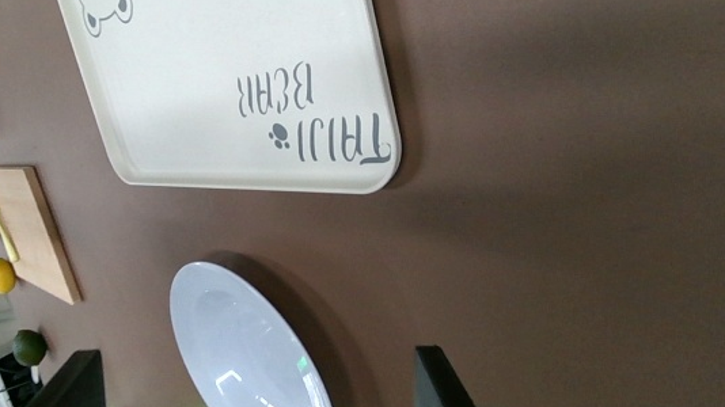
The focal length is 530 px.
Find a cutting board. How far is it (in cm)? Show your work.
Location: (42, 266)
Opposite edges: (4, 167), (54, 295)
Size in the image = √((54 − 4)² + (295 − 167)²) = 137 px
Physical size ≈ 24.2 cm
Depth = focal length × physical size ÷ size in the image = 530 × 24.2 ÷ 137 = 93.6 cm
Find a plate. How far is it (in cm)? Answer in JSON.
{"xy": [251, 368], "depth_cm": 50.7}
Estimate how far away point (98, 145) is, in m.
0.620
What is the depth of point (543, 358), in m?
0.287
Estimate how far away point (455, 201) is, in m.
0.295
